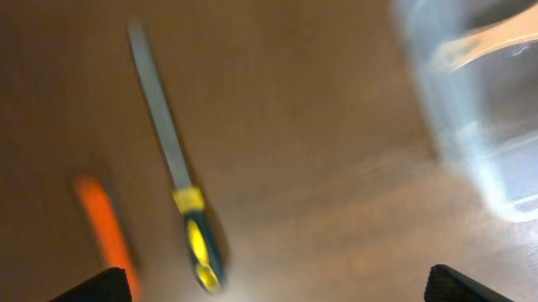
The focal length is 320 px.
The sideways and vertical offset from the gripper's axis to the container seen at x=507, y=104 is 20.6 centimeters to the right and 0.2 centimeters up.
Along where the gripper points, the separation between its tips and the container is 21.1 centimeters.
